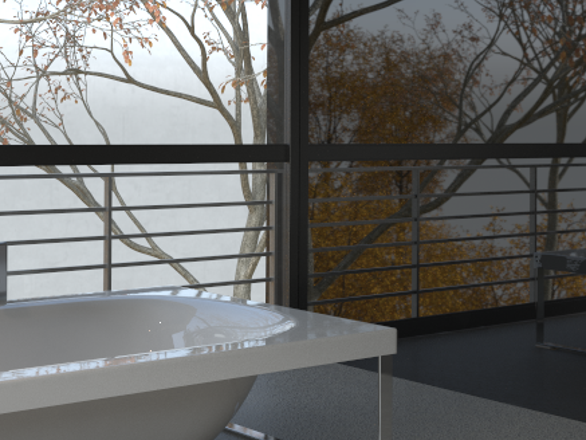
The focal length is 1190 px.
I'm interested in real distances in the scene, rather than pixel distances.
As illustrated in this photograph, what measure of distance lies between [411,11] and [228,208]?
2.69 meters

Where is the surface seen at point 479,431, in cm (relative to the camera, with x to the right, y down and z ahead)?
(71, 81, 471)

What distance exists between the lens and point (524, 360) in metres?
5.09

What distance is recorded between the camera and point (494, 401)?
5.21 metres

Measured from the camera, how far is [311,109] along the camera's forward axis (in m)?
6.06

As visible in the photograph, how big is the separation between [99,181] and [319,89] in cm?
170

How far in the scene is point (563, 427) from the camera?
4797mm

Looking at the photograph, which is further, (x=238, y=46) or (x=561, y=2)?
(x=238, y=46)

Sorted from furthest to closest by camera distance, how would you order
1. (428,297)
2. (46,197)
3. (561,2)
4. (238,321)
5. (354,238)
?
(46,197) → (354,238) → (428,297) → (561,2) → (238,321)

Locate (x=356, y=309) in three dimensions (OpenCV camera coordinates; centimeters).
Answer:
(30, 43, 587)

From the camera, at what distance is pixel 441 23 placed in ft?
17.5

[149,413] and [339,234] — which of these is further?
[339,234]

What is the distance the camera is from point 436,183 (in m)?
5.42

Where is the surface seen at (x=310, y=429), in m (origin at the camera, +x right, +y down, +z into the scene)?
(0.06, 0.80, 4.69)

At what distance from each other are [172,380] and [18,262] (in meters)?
3.47

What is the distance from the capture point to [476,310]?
17.3ft

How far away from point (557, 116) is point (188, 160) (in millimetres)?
1800

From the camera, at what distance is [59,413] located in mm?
3458

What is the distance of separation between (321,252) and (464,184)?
3.39 feet

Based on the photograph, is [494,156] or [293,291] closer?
[494,156]

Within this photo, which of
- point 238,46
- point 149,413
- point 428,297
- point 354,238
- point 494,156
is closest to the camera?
point 149,413

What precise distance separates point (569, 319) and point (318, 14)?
205cm

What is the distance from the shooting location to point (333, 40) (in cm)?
591
